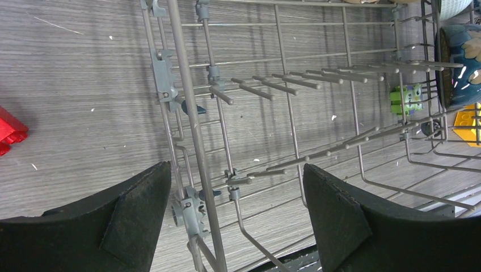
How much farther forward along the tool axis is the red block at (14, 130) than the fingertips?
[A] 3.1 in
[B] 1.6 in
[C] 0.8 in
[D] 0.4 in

[B]

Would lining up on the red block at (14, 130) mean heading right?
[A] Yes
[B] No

[B]

